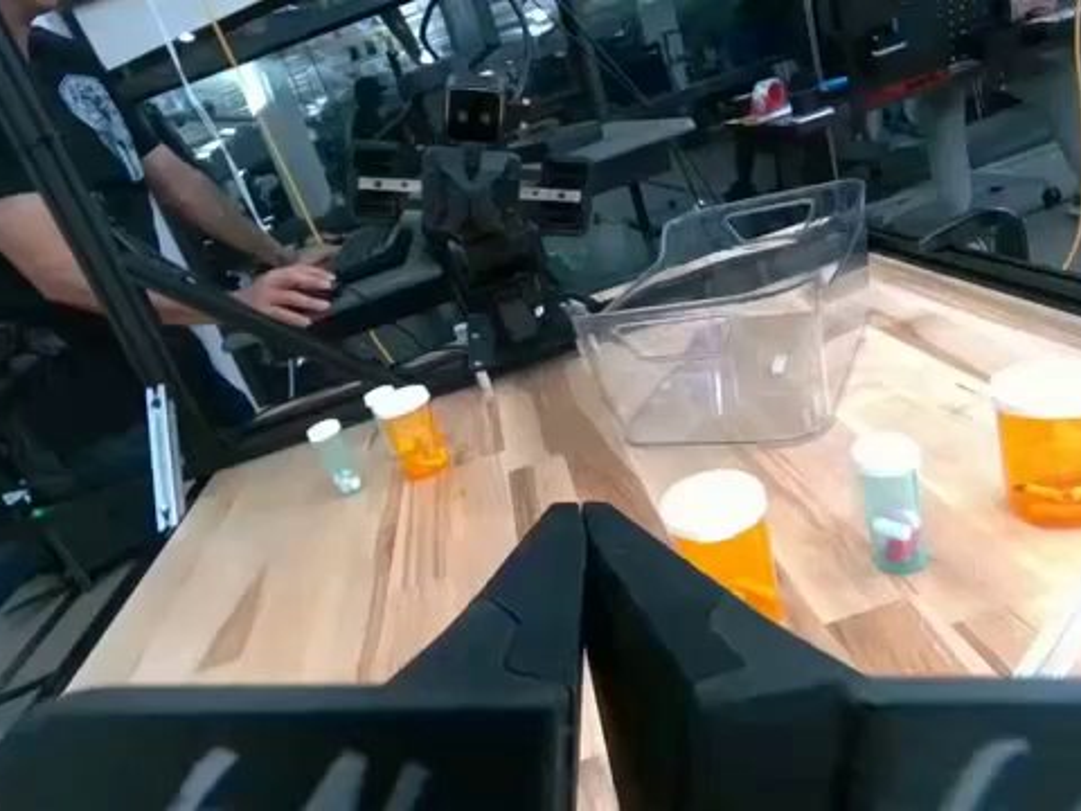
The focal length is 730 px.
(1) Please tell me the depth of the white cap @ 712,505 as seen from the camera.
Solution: approx. 31.8 centimetres
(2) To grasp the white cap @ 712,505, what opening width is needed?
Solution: approx. 4.5 centimetres
